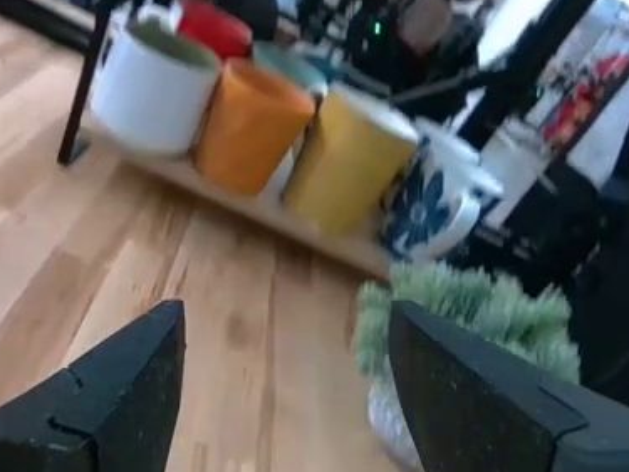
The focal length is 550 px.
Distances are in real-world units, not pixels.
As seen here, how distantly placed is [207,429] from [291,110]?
0.261 meters

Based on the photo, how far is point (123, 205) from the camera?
476 millimetres

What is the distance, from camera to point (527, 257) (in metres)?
0.895

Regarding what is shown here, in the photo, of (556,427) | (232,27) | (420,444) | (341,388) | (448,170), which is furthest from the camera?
(232,27)

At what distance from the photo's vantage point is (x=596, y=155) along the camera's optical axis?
9.592 ft

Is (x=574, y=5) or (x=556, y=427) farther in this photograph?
(x=574, y=5)

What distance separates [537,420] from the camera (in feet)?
0.218

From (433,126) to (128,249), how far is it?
0.365 meters

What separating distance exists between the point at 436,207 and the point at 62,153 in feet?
1.131

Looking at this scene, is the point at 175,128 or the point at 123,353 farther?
the point at 175,128

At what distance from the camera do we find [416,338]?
0.094 meters

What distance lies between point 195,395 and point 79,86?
0.278 meters

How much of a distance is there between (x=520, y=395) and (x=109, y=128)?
17.82 inches

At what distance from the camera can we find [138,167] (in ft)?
1.779

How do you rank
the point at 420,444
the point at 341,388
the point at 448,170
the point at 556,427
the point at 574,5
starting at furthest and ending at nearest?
the point at 574,5 → the point at 448,170 → the point at 341,388 → the point at 420,444 → the point at 556,427

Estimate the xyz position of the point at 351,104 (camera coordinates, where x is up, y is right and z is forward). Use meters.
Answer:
(0.111, 0.030, 0.468)

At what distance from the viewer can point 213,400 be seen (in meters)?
0.355

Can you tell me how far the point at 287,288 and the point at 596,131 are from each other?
2.886 metres

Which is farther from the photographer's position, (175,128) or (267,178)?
(267,178)

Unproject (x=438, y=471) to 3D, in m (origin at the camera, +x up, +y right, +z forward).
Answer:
(-0.037, 0.019, 0.089)

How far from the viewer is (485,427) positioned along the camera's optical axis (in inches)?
3.00

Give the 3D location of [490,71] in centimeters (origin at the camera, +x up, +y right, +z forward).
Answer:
(21.4, 22.5, 73.6)

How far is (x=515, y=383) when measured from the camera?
0.075m
